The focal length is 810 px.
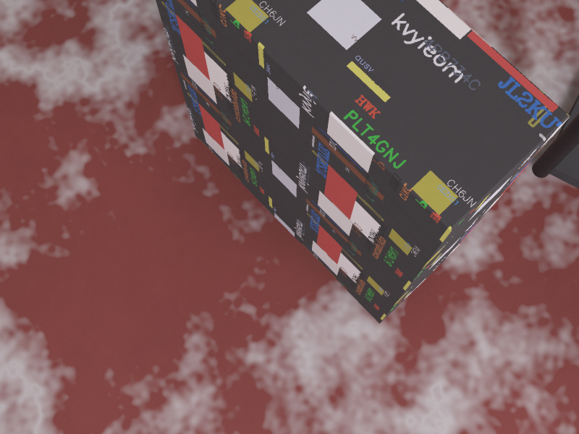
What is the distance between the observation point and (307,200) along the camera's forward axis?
392mm

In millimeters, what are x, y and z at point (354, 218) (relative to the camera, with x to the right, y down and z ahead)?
(28, 1, 350)

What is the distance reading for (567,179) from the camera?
1.614ft

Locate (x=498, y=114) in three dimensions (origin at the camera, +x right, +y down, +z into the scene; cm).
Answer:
(7.1, -3.5, 27.7)

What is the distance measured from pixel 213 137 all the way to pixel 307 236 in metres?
0.078

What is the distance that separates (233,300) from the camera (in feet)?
1.563

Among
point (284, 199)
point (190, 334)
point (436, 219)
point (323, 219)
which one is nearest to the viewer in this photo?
point (436, 219)

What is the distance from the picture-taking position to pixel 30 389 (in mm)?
462

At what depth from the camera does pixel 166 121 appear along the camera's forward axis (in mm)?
507

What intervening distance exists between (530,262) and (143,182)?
23.7 centimetres

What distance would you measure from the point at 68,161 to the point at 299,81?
25.9cm

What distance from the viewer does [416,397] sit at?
462 millimetres

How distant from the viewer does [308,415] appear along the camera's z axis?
0.459 metres

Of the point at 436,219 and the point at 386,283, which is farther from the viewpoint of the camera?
the point at 386,283

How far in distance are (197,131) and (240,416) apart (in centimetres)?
16.9

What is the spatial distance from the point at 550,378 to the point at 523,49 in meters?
0.208

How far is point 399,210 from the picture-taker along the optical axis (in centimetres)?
29.3

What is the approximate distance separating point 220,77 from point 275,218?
0.149m

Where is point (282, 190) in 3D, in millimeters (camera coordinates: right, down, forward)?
(-4, -14, 421)

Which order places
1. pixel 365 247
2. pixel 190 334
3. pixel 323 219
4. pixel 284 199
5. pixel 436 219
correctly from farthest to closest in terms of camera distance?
pixel 190 334 → pixel 284 199 → pixel 323 219 → pixel 365 247 → pixel 436 219

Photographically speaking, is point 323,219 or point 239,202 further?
point 239,202

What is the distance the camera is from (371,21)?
0.287 meters

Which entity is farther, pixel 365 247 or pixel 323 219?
pixel 323 219
